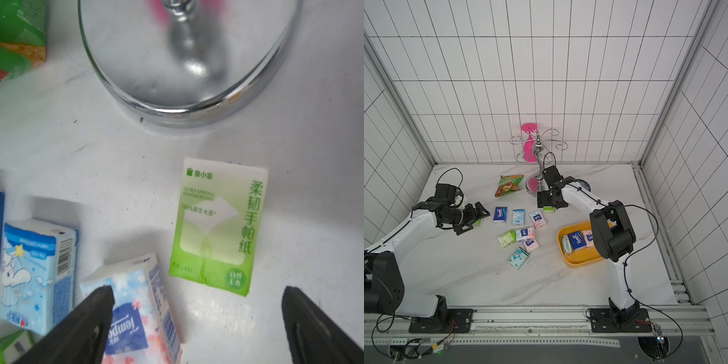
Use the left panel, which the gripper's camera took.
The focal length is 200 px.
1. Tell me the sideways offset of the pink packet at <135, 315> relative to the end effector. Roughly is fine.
Left: 4 cm.
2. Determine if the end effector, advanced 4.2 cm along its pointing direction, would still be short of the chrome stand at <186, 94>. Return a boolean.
True
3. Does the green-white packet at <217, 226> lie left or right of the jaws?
Right.
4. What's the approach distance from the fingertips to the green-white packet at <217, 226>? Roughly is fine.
4 cm.
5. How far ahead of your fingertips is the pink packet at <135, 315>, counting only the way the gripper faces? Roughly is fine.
2 cm.
